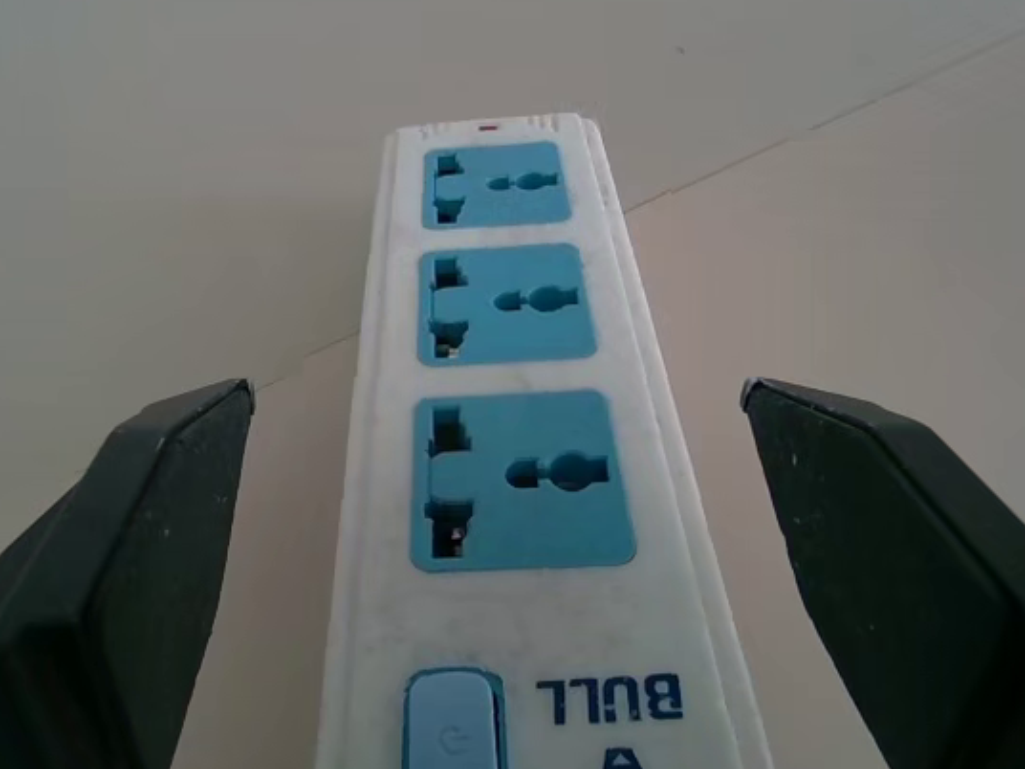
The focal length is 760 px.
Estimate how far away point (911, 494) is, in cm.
6.8
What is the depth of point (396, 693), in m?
0.09
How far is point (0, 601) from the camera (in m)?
0.06
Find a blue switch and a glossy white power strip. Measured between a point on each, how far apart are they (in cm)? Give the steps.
Blue switch: pixel (454, 720), depth ≈ 8.1 cm
Glossy white power strip: pixel (637, 634), depth ≈ 8.8 cm
Offset in the image plane ≈ 2.3 cm
Depth offset = 8.8 - 8.1 = 0.7 cm
Straight-line distance = √(offset in the image plane² + depth offset²) = √(2.3² + 0.7²) = 2.4 cm
